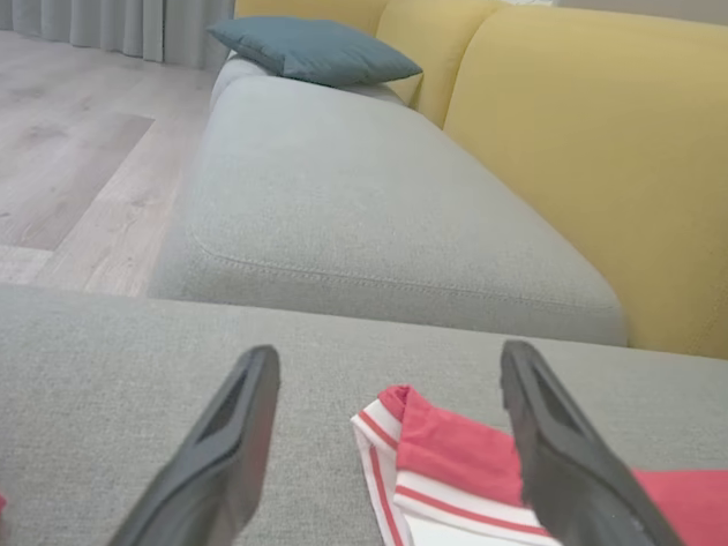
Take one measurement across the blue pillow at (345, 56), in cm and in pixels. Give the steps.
True span ~ 65.1 cm
Edges: (209, 28), (421, 73)
Apparent span = sqrt((421 - 209)**2 + (73 - 28)**2) = 217 px
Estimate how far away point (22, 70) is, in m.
2.355
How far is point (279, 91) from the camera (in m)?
1.243
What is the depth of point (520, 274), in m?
0.658
